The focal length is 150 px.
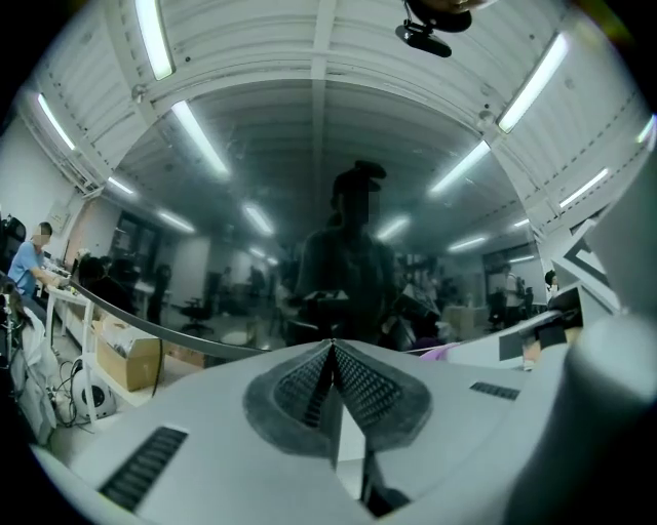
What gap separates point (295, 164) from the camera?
176.0 cm

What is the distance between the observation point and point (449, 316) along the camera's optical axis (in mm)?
2534

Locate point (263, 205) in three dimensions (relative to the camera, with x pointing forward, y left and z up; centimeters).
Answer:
(250.2, 114.1, 104.4)

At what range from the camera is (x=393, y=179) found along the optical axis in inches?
72.09

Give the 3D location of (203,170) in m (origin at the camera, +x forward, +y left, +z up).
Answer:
(1.689, 1.818, 1.380)

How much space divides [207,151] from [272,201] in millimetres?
1246

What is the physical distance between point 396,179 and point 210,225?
3515 millimetres

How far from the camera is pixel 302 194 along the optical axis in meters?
2.257

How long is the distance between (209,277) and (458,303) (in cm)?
487.3

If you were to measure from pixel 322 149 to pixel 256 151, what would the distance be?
32.70 inches

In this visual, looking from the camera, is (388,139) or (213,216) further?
(213,216)

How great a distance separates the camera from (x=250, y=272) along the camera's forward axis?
9.208 ft

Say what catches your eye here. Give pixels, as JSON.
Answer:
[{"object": "glossy screen", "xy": [339, 245]}]

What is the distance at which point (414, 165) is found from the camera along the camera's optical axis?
1.580 metres

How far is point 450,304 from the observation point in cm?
261.4

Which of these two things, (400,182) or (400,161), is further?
(400,182)

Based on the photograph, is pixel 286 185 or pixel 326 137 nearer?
pixel 326 137

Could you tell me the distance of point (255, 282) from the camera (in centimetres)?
279.1
